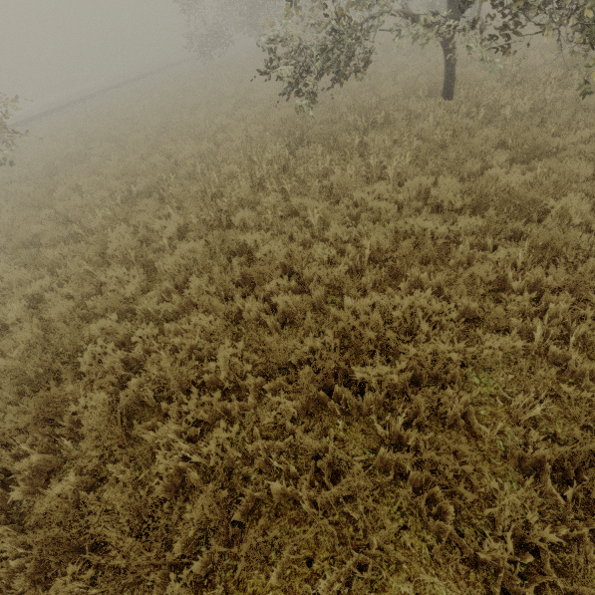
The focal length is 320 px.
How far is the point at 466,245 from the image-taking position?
515 centimetres

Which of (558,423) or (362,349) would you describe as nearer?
(558,423)

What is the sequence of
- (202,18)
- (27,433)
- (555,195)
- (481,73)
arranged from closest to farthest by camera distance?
(27,433), (555,195), (481,73), (202,18)

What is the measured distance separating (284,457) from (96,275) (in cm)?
561

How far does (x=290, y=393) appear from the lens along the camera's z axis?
4.03m

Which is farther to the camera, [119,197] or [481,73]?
[481,73]

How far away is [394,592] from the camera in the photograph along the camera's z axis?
2606 millimetres

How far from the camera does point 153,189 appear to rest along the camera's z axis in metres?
9.45

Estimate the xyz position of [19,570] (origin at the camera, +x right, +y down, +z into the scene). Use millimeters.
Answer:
(-2715, 2663, 3046)

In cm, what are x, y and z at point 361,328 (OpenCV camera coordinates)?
(77, 38, 389)

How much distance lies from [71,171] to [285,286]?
12.3m

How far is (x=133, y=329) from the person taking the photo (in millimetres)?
4852

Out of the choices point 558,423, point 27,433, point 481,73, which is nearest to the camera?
point 558,423

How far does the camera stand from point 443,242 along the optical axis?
574cm

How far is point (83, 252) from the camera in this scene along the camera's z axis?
7.61m

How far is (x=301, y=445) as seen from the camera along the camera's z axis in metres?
3.34

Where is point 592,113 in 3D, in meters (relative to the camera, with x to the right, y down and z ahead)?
(6.81, -4.26, 7.52)

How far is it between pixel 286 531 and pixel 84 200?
1101cm

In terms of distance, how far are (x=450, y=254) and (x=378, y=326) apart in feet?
6.67

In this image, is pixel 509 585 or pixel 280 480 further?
pixel 280 480

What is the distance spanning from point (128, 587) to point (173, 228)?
248 inches

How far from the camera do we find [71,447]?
3933 mm

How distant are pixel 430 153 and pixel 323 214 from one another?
305 centimetres
